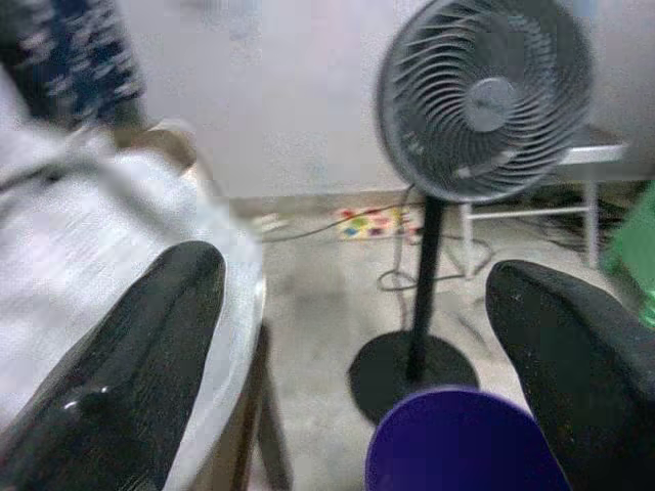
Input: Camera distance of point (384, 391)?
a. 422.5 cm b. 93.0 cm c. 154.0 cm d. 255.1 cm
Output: b
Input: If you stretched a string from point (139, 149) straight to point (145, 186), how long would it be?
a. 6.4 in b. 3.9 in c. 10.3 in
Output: b
